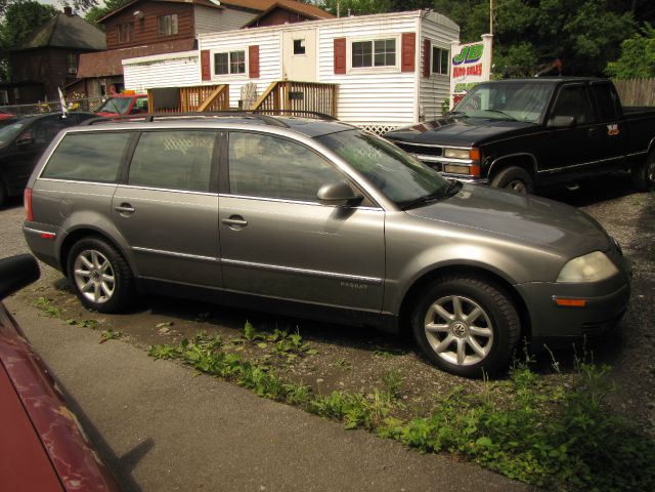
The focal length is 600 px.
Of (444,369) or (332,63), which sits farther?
(332,63)

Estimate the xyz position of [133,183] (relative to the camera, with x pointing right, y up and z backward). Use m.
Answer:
(-1.65, 0.53, -5.07)

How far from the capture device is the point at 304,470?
9.96ft

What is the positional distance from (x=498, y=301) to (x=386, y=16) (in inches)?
621

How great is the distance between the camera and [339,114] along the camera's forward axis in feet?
64.9

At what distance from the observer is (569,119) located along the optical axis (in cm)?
779

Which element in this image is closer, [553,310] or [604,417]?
[604,417]

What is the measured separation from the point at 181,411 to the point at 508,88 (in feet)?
22.4

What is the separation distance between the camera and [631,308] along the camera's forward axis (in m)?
4.96

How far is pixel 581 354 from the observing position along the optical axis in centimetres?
414

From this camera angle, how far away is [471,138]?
7102 millimetres

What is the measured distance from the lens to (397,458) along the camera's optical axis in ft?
10.1

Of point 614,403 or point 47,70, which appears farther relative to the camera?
point 47,70

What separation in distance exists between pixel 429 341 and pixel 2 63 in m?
70.3

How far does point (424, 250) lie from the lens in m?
3.96

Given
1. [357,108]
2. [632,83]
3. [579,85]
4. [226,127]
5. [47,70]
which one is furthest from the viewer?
[47,70]

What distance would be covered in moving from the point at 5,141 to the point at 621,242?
10.5 meters

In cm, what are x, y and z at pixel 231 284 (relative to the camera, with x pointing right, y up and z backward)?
(-74, -30, -462)

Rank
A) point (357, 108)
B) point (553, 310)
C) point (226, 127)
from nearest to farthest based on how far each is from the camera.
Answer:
point (553, 310), point (226, 127), point (357, 108)

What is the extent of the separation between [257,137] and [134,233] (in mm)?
1343

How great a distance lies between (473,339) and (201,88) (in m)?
17.1

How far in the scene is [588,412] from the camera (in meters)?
3.21

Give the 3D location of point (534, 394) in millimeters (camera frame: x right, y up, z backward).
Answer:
(1267, -904, -3643)
